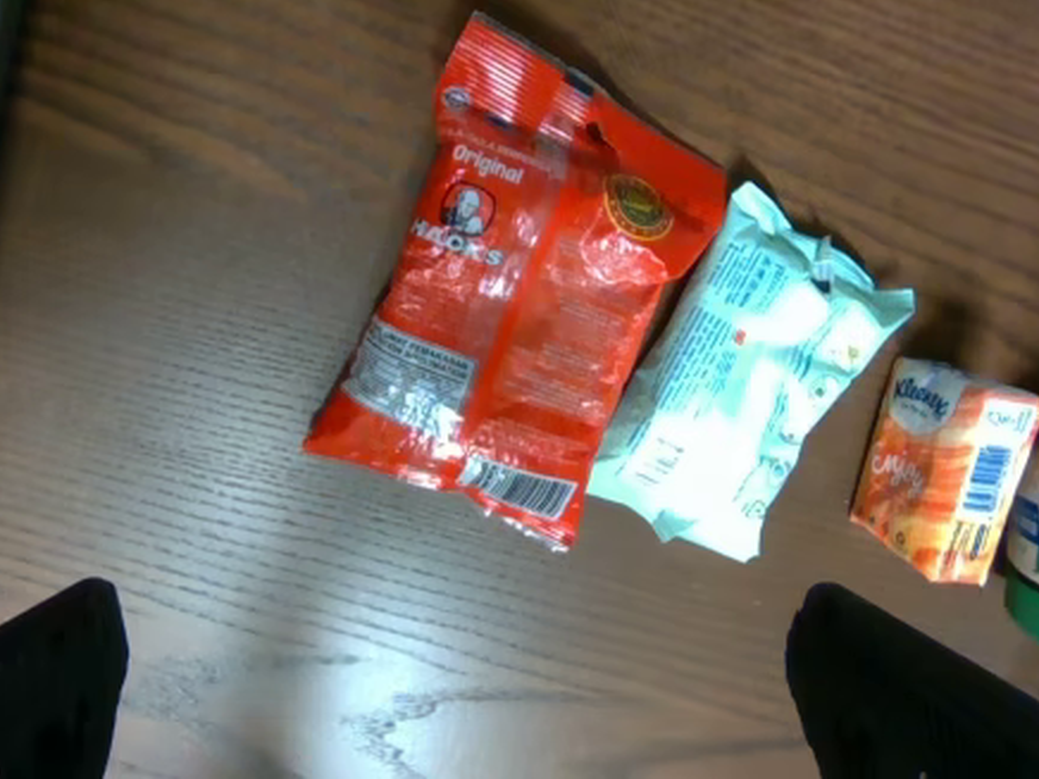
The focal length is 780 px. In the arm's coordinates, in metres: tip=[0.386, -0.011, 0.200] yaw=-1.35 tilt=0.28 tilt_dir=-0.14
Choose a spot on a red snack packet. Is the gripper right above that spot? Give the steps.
Red snack packet: at (570, 210)
Going straight down, the gripper lands at: (395, 349)
Gap right in the image ≈ 0.059 m
Gap up in the image ≈ 0.047 m
Image right, in the arm's axes = (cos(yaw), sin(yaw)) = (cos(-1.35), sin(-1.35)) = (0.219, -0.976)
Image up, in the arm's axes = (-sin(yaw), cos(yaw)) = (0.976, 0.219)
Move = gap right × image right + gap up × image up = 0.059 × (0.219, -0.976) + 0.047 × (0.976, 0.219) = (0.059, -0.047) m
Goal = tip + move = (0.386, -0.011) + (0.059, -0.047) = (0.445, -0.058) m
Distance to move = √(0.059² + (-0.047)²) = 0.075 m
Lined up (within 0.02 m)? 0.075 ≥ 0.02, so no
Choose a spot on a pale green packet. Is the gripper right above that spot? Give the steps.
Pale green packet: at (782, 327)
Going straight down, the gripper lands at: (395, 349)
Gap right in the image ≈ 0.142 m
Gap up in the image ≈ 0.007 m
Image right, in the arm's axes = (cos(yaw), sin(yaw)) = (cos(-1.35), sin(-1.35)) = (0.219, -0.976)
Image up, in the arm's axes = (-sin(yaw), cos(yaw)) = (0.976, 0.219)
Move = gap right × image right + gap up × image up = 0.142 × (0.219, -0.976) + 0.007 × (0.976, 0.219) = (0.038, -0.137) m
Goal = tip + move = (0.386, -0.011) + (0.038, -0.137) = (0.424, -0.148) m
Distance to move = √(0.038² + (-0.137)²) = 0.142 m
Lined up (within 0.02 m)? 0.142 ≥ 0.02, so no
